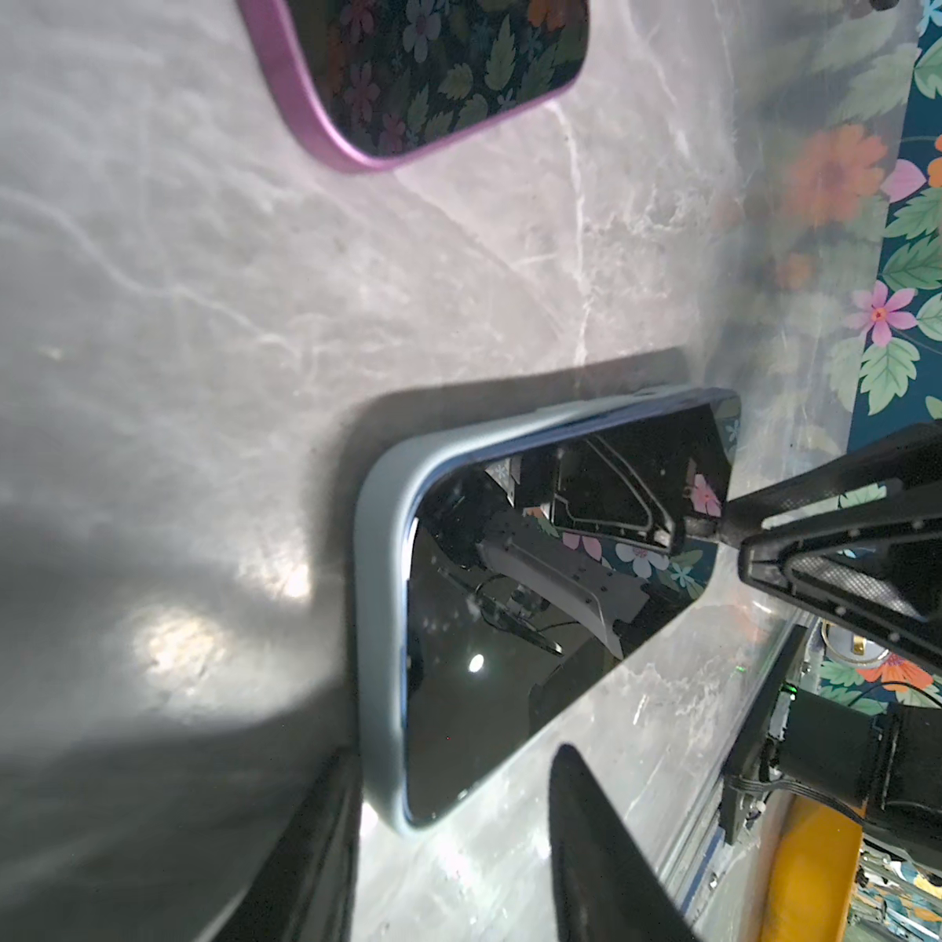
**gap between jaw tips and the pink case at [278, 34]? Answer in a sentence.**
From the end effector fingertips to the pink case it is 0.108 metres.

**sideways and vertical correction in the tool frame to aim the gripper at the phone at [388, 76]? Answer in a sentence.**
The sideways and vertical offset from the gripper's axis to the phone at [388, 76] is 0.009 metres left and 0.102 metres up.

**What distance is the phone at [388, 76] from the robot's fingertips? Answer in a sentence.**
Measured from the fingertips, the phone at [388, 76] is 0.106 metres away.

